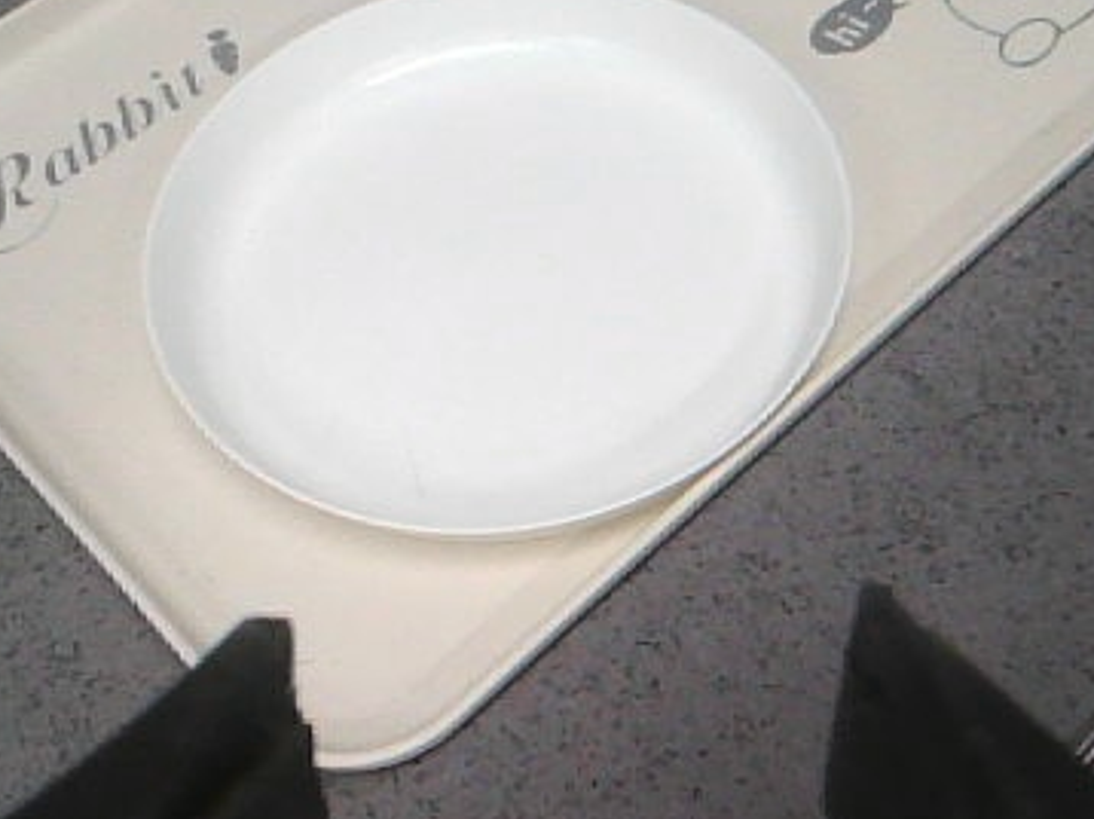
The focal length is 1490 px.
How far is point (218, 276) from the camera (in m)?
0.402
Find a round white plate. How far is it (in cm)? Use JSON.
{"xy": [502, 249], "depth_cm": 40.4}
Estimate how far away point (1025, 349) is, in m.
0.380
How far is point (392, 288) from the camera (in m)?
0.399
